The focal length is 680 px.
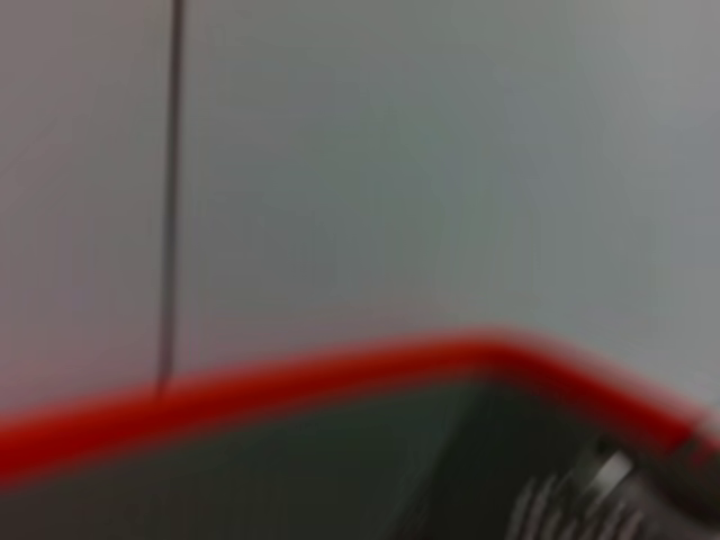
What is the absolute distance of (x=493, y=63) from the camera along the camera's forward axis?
35.4 centimetres

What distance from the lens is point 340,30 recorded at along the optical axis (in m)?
0.296

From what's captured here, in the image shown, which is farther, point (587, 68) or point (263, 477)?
point (587, 68)

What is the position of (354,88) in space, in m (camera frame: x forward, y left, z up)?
(0.311, -0.001, 0.085)

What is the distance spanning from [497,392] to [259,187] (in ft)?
0.639

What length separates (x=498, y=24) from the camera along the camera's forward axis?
346mm

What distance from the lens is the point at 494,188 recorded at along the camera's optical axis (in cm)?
39.1

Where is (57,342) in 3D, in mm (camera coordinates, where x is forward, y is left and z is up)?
(283, 121, -28)

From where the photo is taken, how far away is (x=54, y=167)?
10.01 inches

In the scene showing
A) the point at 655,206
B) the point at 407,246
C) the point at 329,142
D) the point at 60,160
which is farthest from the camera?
the point at 655,206

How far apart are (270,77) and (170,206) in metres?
0.068

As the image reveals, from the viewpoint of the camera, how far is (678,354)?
63.4 cm

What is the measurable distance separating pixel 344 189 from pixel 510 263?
146 mm

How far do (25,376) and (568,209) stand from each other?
327mm

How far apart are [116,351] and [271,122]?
0.120 meters

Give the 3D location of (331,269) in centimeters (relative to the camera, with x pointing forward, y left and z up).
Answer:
(34.7, 1.1, 0.3)

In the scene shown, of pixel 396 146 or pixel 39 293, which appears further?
pixel 396 146

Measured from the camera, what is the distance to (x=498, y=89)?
14.27 inches

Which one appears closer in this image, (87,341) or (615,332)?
(87,341)

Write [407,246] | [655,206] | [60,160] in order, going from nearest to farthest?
[60,160] → [407,246] → [655,206]

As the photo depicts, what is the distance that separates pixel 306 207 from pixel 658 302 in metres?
0.373

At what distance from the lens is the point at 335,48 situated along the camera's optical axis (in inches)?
11.72

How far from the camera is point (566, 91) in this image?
0.396 meters
